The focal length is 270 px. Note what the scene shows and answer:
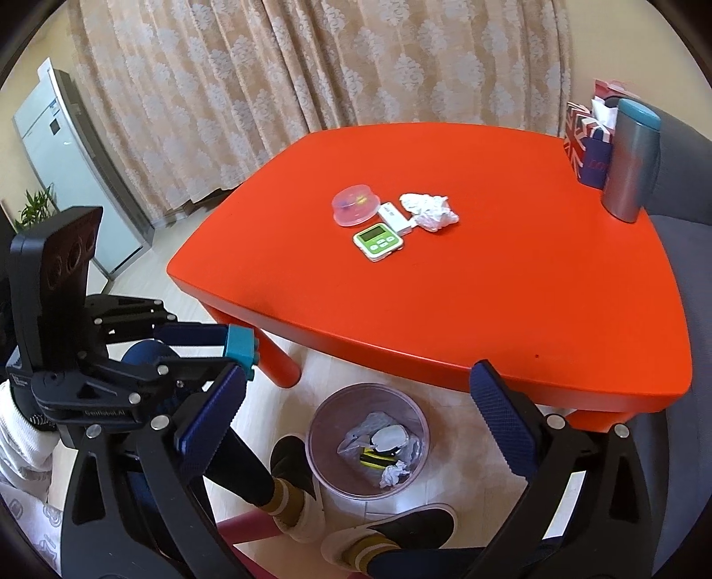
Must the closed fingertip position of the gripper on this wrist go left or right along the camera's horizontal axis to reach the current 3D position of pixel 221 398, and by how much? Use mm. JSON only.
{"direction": "left", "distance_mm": 50}

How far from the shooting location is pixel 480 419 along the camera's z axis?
21.21 inches

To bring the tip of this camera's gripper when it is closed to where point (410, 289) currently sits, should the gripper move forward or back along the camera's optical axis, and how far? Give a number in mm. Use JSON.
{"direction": "forward", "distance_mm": 113}

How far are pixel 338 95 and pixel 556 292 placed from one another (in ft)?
4.045

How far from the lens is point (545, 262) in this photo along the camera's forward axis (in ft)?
0.725

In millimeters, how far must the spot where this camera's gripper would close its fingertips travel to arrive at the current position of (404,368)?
101

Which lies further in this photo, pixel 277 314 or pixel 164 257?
pixel 164 257

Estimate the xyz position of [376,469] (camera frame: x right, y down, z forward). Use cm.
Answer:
(4.3, 37.4, 47.8)

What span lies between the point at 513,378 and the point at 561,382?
0.041 meters

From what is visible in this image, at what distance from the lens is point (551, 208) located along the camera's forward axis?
0.267 metres

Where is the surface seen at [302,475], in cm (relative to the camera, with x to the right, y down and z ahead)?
(-12.0, 41.7, 50.1)

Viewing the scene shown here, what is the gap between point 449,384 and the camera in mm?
207

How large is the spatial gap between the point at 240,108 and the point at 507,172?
128.2 cm

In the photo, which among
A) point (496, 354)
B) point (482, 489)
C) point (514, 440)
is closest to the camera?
point (514, 440)

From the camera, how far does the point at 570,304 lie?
7.36 inches

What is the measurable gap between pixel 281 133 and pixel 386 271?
1.258 m

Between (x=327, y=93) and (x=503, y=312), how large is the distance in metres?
1.198

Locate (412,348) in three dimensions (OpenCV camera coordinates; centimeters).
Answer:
(4.4, 4.6, 20.5)

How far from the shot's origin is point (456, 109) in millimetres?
996

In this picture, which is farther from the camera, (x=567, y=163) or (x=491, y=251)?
(x=567, y=163)

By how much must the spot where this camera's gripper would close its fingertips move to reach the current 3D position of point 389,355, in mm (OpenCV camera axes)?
(25, 16, 82)

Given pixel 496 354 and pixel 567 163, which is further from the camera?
pixel 567 163

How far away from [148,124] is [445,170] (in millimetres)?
1745

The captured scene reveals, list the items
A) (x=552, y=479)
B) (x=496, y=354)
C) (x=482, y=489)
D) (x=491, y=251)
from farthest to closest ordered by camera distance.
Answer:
(x=482, y=489)
(x=491, y=251)
(x=496, y=354)
(x=552, y=479)

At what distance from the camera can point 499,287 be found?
0.219 metres

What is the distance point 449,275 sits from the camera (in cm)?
24.2

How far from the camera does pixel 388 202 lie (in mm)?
320
